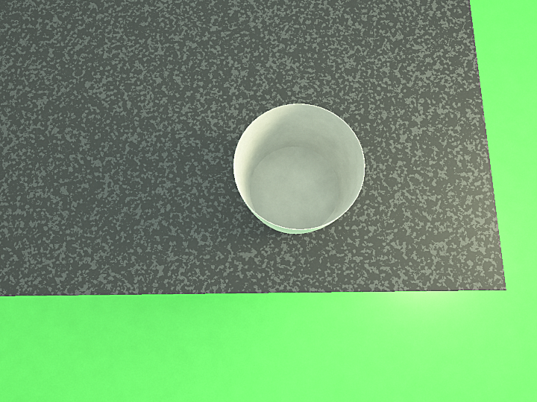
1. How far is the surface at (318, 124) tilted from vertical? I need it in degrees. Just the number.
4
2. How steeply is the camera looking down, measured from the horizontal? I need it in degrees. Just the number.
78
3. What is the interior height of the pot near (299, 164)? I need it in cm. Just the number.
20.2
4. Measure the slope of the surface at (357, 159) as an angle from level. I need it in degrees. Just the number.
87
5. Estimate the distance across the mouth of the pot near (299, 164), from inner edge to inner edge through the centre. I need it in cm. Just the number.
24.8
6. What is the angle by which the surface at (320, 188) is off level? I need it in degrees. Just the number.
0
